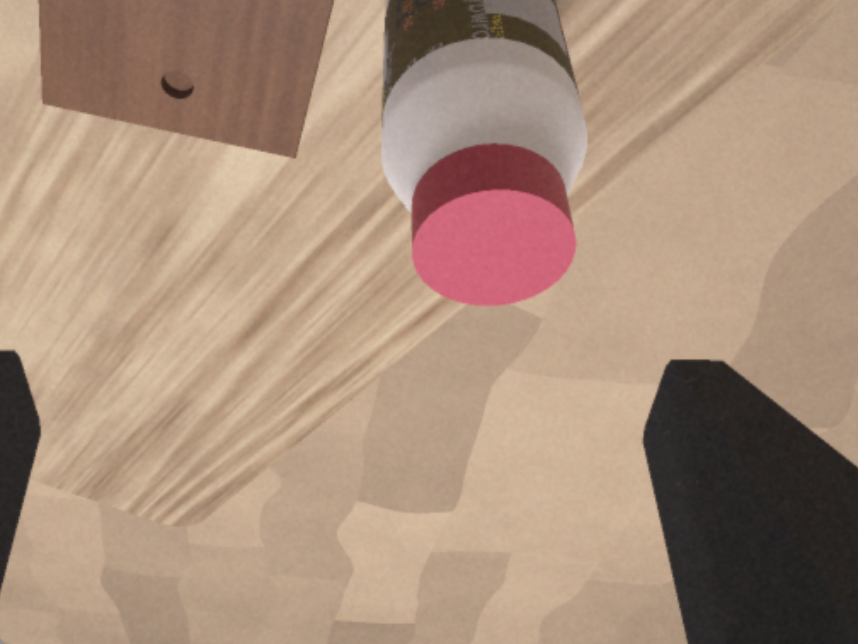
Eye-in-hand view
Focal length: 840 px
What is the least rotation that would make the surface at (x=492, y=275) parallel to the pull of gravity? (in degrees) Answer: 90°
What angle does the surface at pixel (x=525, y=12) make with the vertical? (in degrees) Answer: 0°
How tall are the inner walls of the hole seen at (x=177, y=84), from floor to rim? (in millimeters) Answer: 4 mm
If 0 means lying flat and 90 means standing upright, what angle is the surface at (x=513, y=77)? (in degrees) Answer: 66°
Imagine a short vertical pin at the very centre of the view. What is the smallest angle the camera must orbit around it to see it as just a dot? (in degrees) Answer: 49°
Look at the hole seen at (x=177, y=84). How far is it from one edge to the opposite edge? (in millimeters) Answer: 9 mm
